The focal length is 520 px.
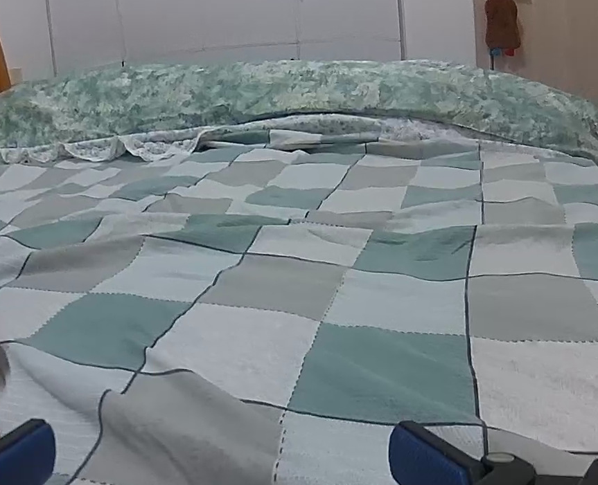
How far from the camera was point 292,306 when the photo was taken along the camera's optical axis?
0.375 meters

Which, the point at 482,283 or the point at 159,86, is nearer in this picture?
the point at 482,283

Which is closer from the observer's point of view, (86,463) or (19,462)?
(19,462)

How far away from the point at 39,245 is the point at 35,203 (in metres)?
0.215

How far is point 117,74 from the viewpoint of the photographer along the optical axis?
1280 millimetres

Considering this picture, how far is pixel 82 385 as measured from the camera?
10.44 inches

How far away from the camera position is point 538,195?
0.588 m

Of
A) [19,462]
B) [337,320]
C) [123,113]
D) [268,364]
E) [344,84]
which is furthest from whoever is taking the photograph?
[123,113]

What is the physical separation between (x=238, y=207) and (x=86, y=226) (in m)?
0.180

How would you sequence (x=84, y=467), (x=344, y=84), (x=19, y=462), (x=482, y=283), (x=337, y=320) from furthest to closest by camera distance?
(x=344, y=84), (x=482, y=283), (x=337, y=320), (x=84, y=467), (x=19, y=462)

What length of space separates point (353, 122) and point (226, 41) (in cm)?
146.9

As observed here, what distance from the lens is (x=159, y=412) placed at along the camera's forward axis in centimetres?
23.6

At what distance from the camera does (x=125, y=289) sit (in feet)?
1.360

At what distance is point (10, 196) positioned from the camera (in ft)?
2.595

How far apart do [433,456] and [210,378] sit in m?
0.196

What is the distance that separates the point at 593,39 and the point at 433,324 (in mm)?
2036

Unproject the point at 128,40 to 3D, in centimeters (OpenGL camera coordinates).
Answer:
(-78.5, 99.7, -226.5)

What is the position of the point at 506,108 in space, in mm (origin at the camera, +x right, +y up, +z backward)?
(401, 262, -913)

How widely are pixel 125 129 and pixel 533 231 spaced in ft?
3.000

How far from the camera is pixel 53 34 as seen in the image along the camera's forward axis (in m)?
2.340

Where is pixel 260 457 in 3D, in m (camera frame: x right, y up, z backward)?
(-0.014, -0.087, -0.196)

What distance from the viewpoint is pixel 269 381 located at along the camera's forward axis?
11.09 inches

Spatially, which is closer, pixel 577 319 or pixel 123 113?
pixel 577 319
